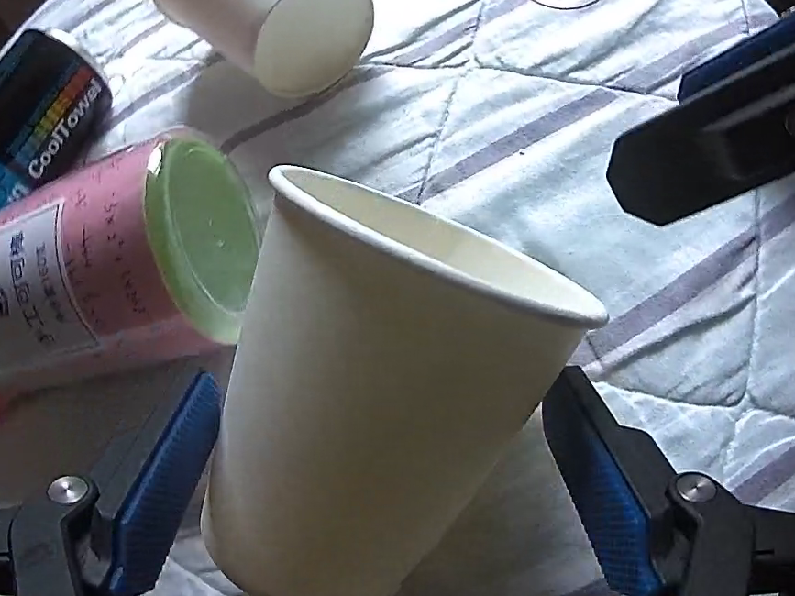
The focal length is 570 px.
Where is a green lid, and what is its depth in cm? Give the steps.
Location: (198, 205)
Opposite edges: (179, 137), (231, 343)
Size in pixels = sqrt((231 - 179)^2 + (343 - 137)^2) = 212 px
True size: about 6.0 cm
Depth = focal length * true size / size in pixels = 570 * 6.0 / 212 = 16.1 cm
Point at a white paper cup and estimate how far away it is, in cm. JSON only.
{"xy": [397, 350], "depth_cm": 8.4}
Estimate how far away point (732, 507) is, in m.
0.066
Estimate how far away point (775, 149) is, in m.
0.071
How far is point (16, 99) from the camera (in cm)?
21.3
